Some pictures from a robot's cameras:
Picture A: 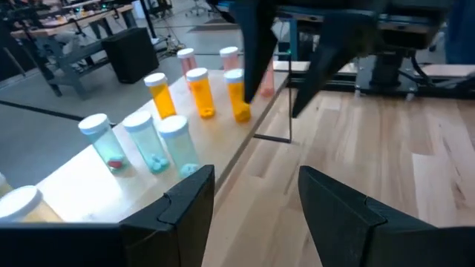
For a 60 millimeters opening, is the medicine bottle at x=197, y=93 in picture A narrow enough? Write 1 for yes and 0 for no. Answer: 1
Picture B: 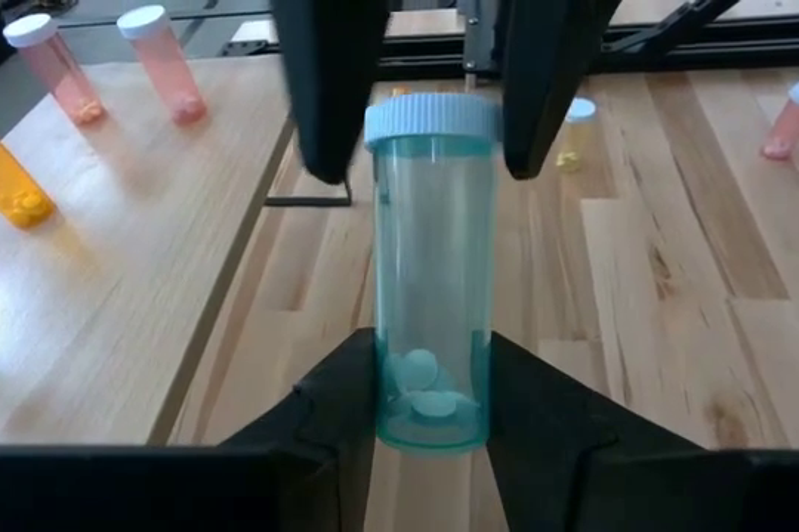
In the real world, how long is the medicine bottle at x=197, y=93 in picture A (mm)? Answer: 65 millimeters
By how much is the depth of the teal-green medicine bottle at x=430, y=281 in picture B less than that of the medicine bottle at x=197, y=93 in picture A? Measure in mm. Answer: 215 millimeters
